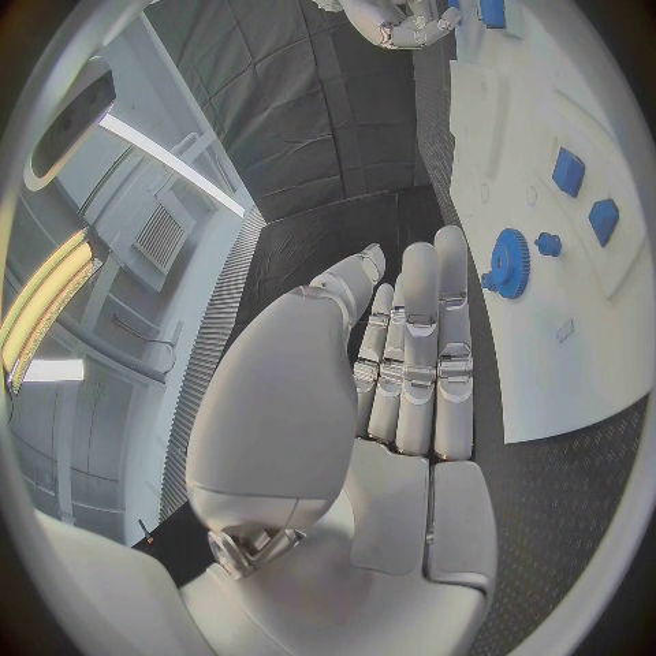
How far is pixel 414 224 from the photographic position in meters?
0.866

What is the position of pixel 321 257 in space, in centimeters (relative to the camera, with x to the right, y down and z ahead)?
(-5.5, -31.7, 100.0)

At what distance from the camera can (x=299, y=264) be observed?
104.2 centimetres

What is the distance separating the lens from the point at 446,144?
0.274 metres

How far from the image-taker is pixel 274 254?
1.168 metres

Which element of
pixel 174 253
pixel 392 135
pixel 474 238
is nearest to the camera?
pixel 474 238

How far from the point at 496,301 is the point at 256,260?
1345mm

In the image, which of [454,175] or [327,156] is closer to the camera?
[454,175]

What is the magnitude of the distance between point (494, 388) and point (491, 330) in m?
0.064

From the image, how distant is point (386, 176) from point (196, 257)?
1.945 meters

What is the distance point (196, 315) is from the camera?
1291 millimetres

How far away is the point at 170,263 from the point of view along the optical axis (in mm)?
1354

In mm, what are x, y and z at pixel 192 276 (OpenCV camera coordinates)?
(-1411, -421, 1532)

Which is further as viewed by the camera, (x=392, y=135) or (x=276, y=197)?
(x=276, y=197)

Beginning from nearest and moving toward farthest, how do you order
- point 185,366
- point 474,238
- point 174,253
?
point 474,238 → point 185,366 → point 174,253

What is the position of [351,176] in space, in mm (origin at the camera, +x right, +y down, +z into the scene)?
(133, -803, 1066)

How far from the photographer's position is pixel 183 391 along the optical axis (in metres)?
1.052

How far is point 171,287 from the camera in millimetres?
1588

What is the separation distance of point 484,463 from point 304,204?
4.699ft

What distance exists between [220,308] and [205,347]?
0.256 metres

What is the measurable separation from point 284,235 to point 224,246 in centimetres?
77.2

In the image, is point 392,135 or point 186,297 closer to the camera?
point 392,135

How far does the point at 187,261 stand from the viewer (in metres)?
1.675
